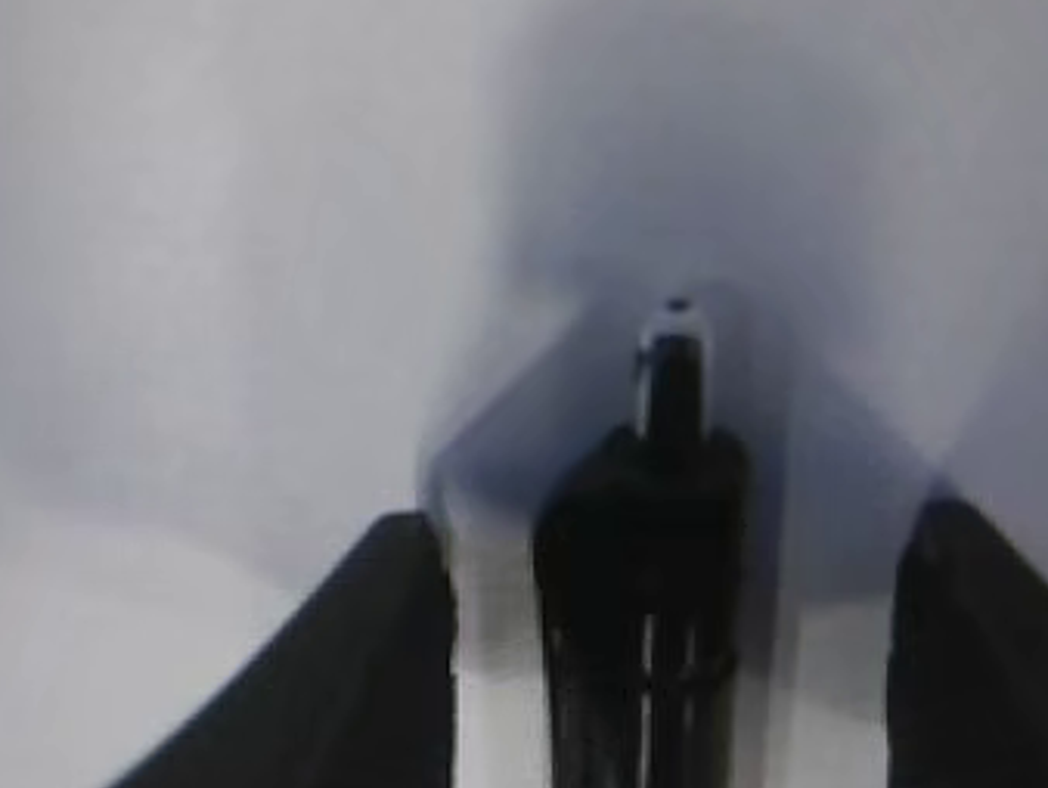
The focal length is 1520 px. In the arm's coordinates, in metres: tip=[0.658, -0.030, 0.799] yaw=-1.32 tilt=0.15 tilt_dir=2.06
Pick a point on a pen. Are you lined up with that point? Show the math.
Pen: pixel (646, 711)
Spot straight below the gripper: (659, 550)
Error right in the picture ≈ 0.001 m
Error up in the picture ≈ -0.008 m
Picture right, in the arm's axes = (cos(yaw), sin(yaw)) = (cos(-1.32), sin(-1.32)) = (0.248, -0.969)
Picture up, in the arm's axes = (-sin(yaw), cos(yaw)) = (0.969, 0.248)
Move = error right × picture right + error up × picture up = 0.001 × (0.248, -0.969) + (-0.008) × (0.969, 0.248) = (-0.008, -0.003) m
New position = tip + move = (0.658, -0.030) + (-0.008, -0.003) = (0.650, -0.033) m
Distance to move = √((-0.008)² + (-0.003)²) = 0.009 m
Lined up (within 0.02 m)? 0.009 < 0.02, so yes
